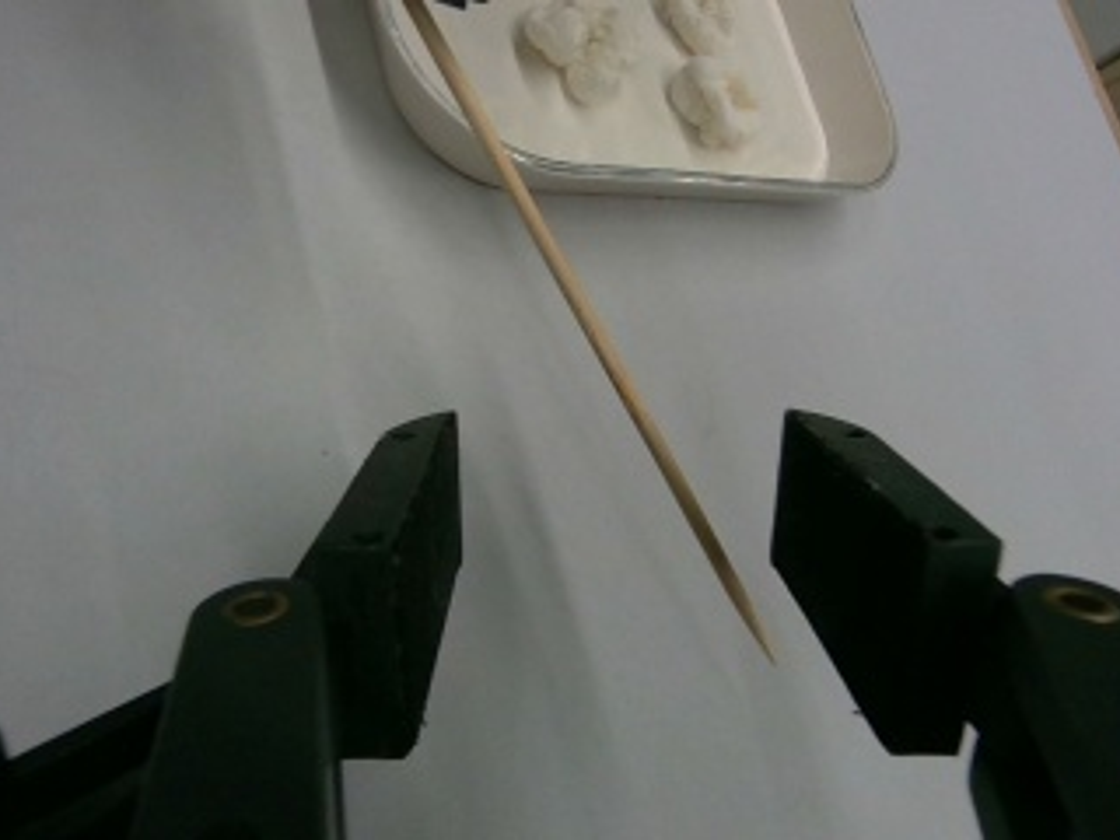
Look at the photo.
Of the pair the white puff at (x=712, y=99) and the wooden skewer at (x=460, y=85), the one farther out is the white puff.
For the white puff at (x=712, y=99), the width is 2.2 centimetres.
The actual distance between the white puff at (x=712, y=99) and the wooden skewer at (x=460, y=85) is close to 7.7 centimetres.
